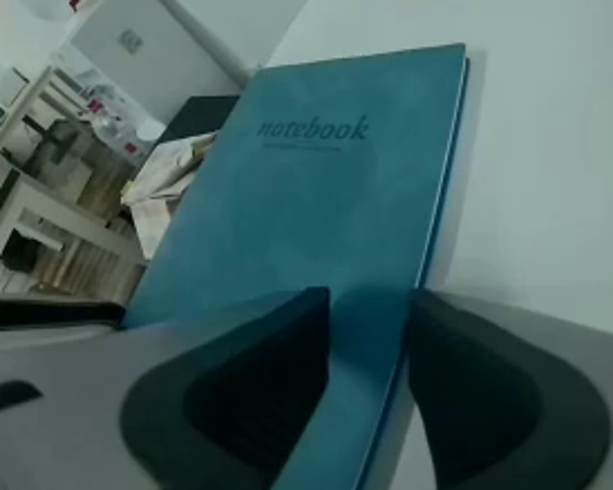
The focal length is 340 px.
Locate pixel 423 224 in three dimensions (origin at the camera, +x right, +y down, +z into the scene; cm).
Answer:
(4.1, -0.6, 11.7)

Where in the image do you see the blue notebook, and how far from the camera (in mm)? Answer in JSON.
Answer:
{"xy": [314, 184], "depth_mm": 150}

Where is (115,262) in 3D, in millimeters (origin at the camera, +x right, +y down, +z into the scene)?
(-1021, 141, 1813)

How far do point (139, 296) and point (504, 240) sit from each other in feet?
0.61

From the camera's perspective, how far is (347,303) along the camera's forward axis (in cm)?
12.4

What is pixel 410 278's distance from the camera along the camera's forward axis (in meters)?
0.11

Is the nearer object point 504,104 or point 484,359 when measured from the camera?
point 484,359

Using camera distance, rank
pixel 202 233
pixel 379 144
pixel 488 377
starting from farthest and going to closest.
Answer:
pixel 202 233
pixel 379 144
pixel 488 377

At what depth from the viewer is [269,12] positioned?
0.70m

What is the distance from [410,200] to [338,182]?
3.4 cm

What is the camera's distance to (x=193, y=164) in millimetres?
646

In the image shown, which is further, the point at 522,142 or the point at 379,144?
the point at 379,144

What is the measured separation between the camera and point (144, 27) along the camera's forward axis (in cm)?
80.1

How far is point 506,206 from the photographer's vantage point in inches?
4.35

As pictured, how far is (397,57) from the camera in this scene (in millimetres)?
149

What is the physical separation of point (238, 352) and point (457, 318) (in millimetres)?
58

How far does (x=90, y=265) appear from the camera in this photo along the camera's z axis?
6.443ft

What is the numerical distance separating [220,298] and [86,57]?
0.92m
